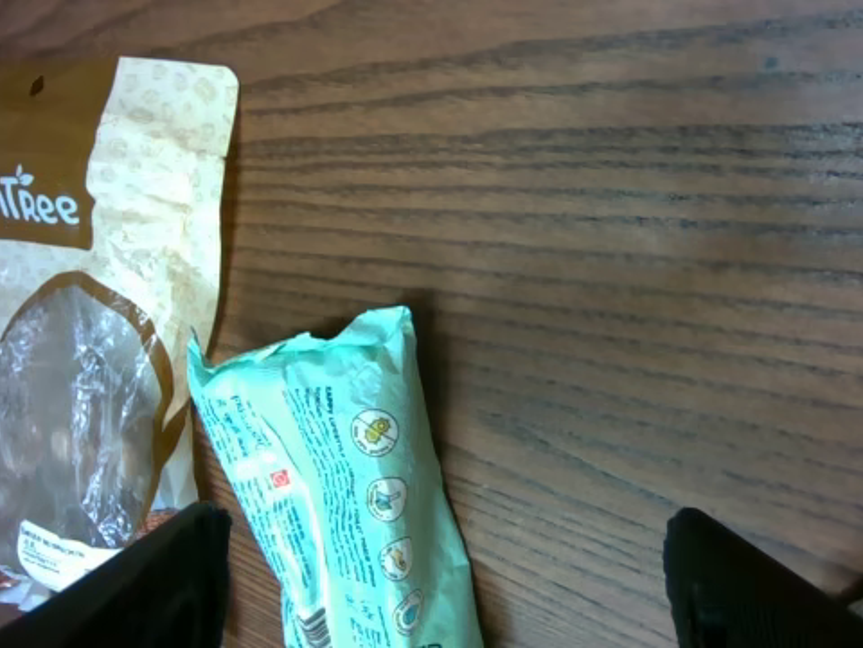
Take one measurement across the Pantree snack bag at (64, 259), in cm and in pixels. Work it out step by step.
Real size: about 19.1 cm
Edge pixels: (46, 586), (76, 61)
Size in pixels = sqrt((76 - 46)^2 + (586 - 61)^2) = 526 px
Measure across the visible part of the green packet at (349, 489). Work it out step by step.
Real size: about 6.3 cm
Edge pixels: (244, 514), (439, 468)
Size in pixels = sqrt((439 - 244)^2 + (514 - 468)^2) = 200 px
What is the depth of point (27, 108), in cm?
19.3
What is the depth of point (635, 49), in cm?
13.5
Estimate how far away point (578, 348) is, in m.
0.155
